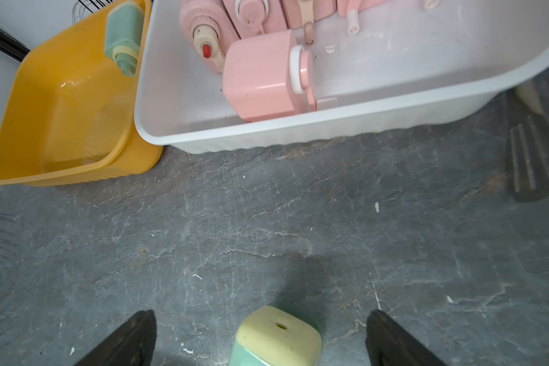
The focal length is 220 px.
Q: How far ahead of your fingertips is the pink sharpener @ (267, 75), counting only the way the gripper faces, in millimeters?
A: approx. 140 mm
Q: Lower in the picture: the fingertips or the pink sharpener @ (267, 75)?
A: the fingertips
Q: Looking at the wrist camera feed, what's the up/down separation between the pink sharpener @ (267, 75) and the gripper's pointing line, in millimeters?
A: up: 90 mm
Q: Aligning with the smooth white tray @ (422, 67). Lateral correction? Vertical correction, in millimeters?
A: right: 153 mm; up: 97 mm
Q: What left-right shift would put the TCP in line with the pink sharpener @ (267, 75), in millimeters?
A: right: 5 mm
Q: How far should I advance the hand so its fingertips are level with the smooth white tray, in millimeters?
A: approx. 176 mm
